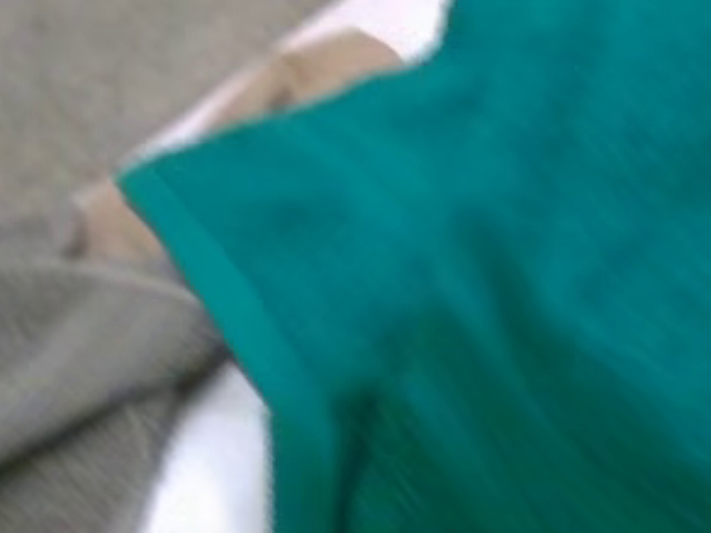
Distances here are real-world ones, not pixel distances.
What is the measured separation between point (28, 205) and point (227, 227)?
0.310 meters

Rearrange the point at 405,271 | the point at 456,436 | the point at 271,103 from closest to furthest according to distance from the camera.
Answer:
the point at 456,436 < the point at 405,271 < the point at 271,103

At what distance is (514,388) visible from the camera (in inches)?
9.65

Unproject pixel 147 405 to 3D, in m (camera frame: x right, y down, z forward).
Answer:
(-0.067, 0.045, 0.322)

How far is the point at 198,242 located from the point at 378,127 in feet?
0.293

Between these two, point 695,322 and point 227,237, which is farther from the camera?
point 227,237

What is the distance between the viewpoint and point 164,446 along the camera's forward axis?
1.070ft

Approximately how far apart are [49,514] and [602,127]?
0.212 meters

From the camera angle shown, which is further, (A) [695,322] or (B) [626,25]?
(B) [626,25]

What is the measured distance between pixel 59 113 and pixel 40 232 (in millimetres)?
203

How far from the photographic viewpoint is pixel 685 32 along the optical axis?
33.9 cm

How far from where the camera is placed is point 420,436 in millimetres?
239

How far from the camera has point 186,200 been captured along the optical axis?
1.286 ft

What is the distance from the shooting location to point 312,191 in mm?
376

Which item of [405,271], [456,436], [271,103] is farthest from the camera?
[271,103]

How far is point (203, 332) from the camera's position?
0.338 metres

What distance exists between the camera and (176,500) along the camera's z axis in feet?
1.001

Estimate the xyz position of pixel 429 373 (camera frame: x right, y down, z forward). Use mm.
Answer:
(20, 28, 252)

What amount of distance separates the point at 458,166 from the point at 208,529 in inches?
6.05

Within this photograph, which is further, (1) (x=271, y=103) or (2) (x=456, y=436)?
(1) (x=271, y=103)

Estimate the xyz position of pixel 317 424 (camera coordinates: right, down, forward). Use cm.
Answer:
(-0.9, 4.1, 25.5)

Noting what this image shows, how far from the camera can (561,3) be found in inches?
15.21

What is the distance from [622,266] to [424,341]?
0.060 meters
